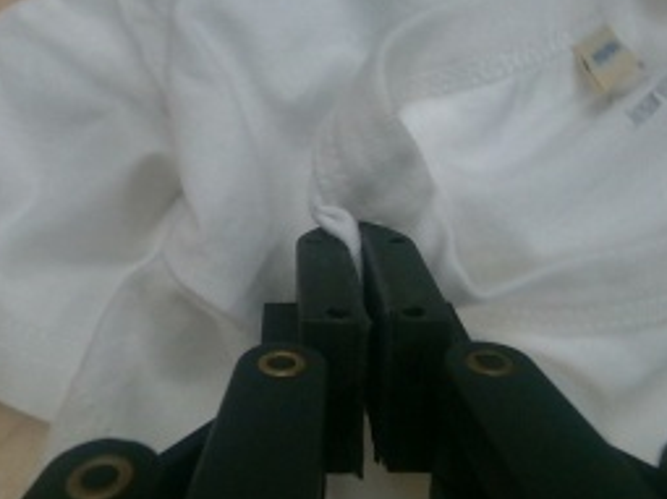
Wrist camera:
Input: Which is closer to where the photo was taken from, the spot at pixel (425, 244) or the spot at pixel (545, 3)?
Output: The closer one is the spot at pixel (425, 244).
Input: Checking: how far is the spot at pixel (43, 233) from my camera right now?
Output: Approximately 11.4 centimetres.
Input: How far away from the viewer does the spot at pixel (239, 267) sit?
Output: Looks like 10.8 centimetres.
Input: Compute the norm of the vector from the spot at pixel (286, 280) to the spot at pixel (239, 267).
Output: Looks like 1.0 centimetres.
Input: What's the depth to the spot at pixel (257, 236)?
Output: The depth is 11.3 centimetres.
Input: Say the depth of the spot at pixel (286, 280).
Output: Depth: 11.3 centimetres.
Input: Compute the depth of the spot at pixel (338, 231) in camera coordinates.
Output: About 11.0 centimetres.
